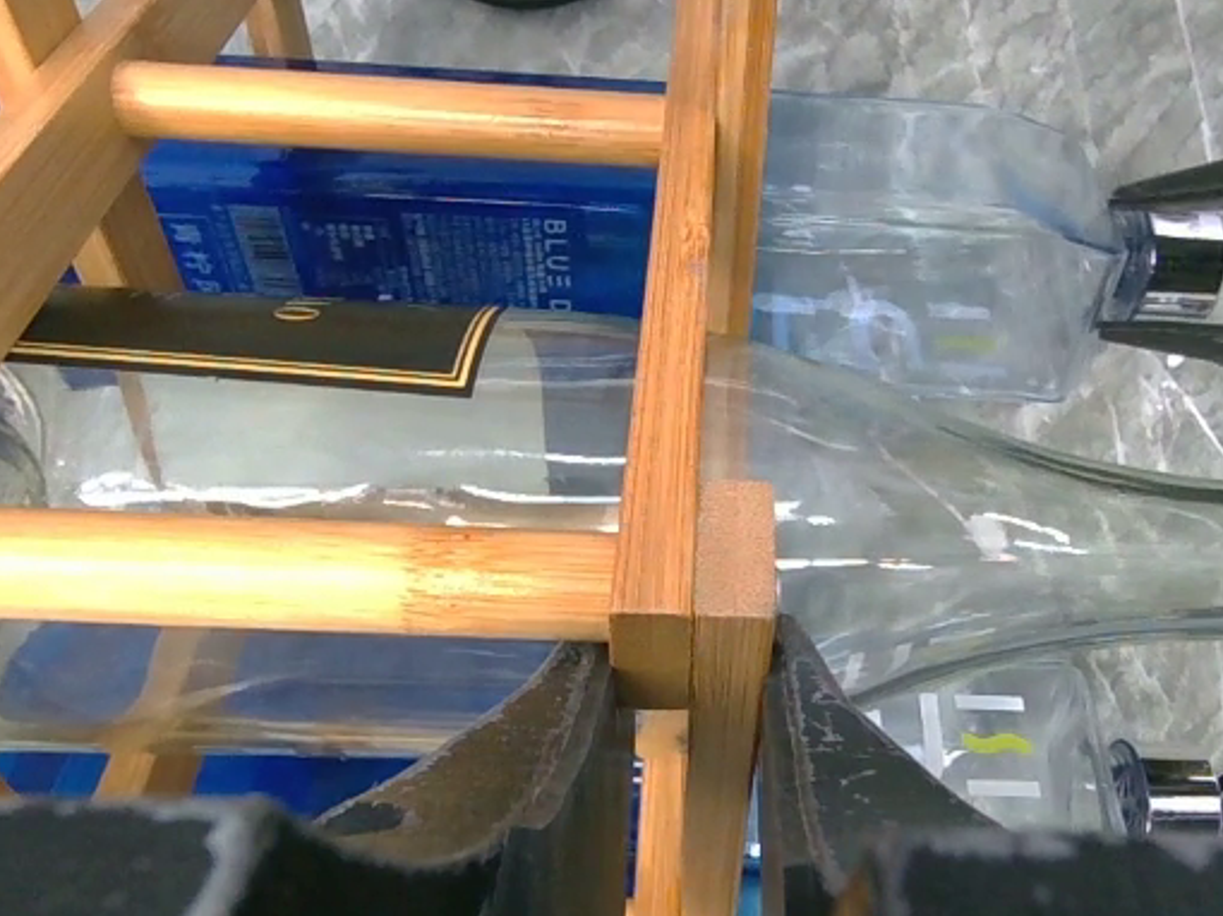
How long is the black label located at (248, 336) please in m? Answer: The longest measurement of the black label located at (248, 336) is around 0.071 m.
Checking: how far is the black label located at (248, 336) from my camera right now in m? Answer: From where the picture was taken, the black label located at (248, 336) is about 0.163 m away.
need distance the black label located at (248, 336) to the rack located at (106, 82)
[m] Answer: The direct distance between the black label located at (248, 336) and the rack located at (106, 82) works out to 0.056 m.
